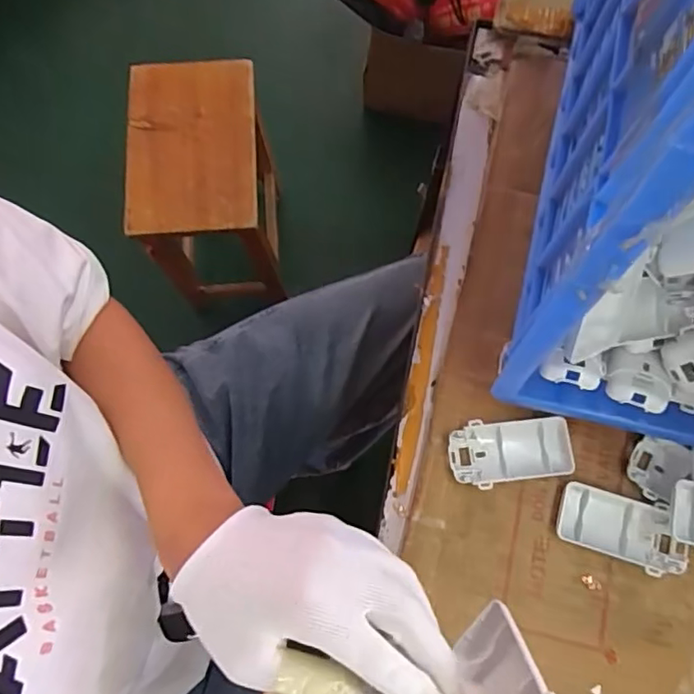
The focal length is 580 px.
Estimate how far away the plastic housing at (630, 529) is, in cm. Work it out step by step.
Opposite edges: (559, 507), (688, 554)
Physical size ≈ 10.7 cm
Apparent size = √((688 - 559)² + (554 - 507)²) = 137 px
Distance = focal length · physical size / apparent size = 580 · 10.7 / 137 = 45.3 cm
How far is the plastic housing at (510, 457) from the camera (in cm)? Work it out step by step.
Opposite edges: (447, 460), (570, 438)
Physical size ≈ 10.0 cm
Apparent size = √((570 - 447)² + (460 - 438)²) = 125 px
Distance = focal length · physical size / apparent size = 580 · 10.0 / 125 = 46.4 cm
